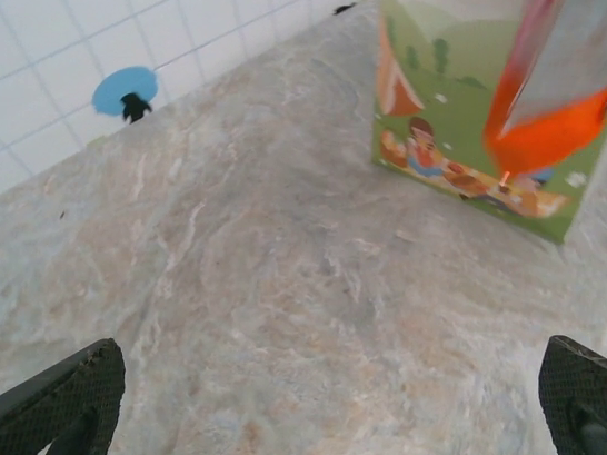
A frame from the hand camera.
The glossy orange snack packet at pixel (x=540, y=135): nearer than 20 inches to the end effector's fingertips?
A) No
B) Yes
B
The cartoon-printed white paper bag at pixel (x=449, y=76): nearer than 24 inches to the end effector's fingertips?
A) Yes
B) No
A
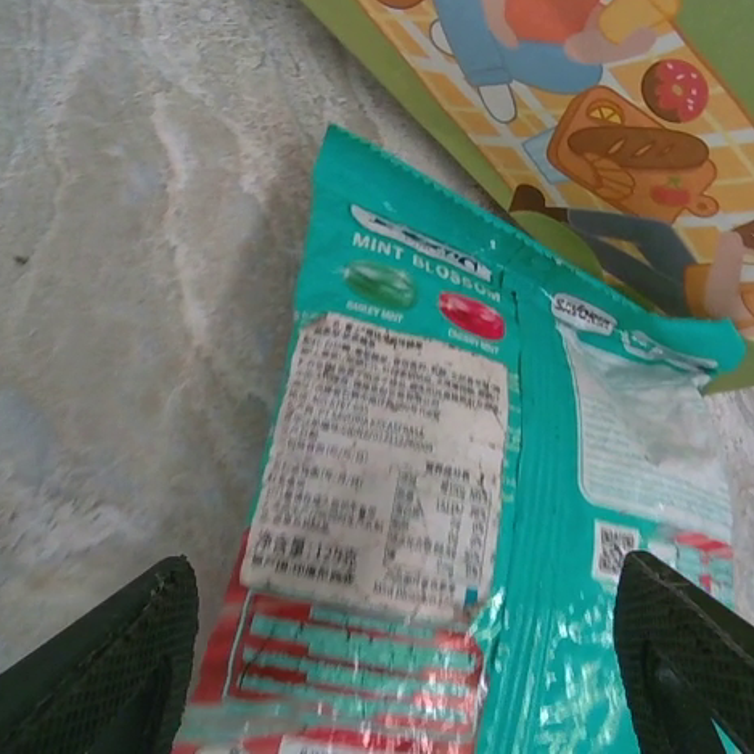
The teal packet at pixel (x=401, y=449): nearer than 0.6 inches to the end effector's fingertips?
A) No
B) Yes
A
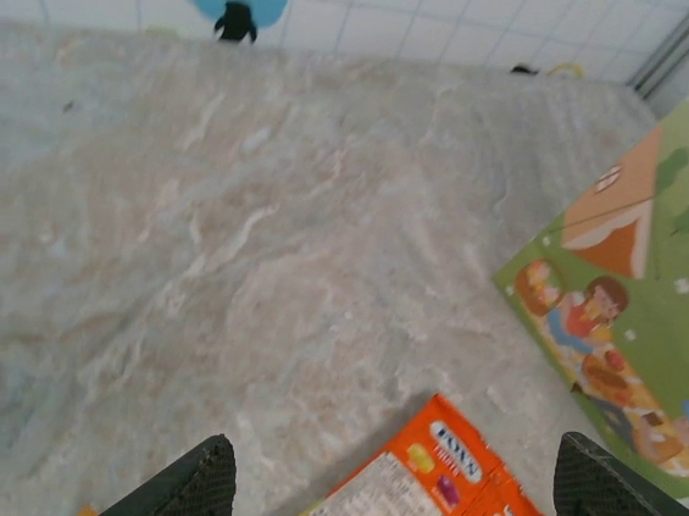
The flat orange wrapper at pixel (x=421, y=506): nearer than 3.2 inches to the end effector's fingertips?
A) Yes
B) No
B
